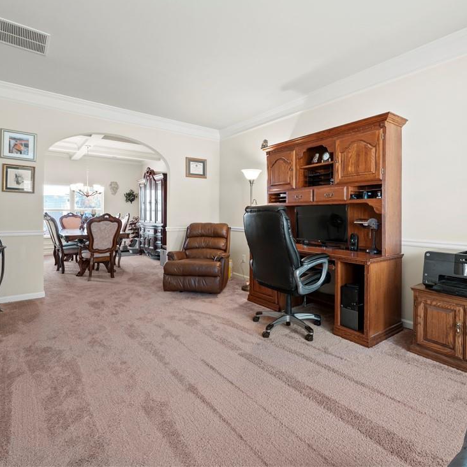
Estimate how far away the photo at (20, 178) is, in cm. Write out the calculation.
Edge pixels: (2, 178), (35, 178)
True size ≈ 42.0 cm
Apparent size = 35 - 2 = 33 px
Focal length ≈ 260 px
Depth = focal length · true size / apparent size = 260 · 42.0 / 33 = 330.9 cm
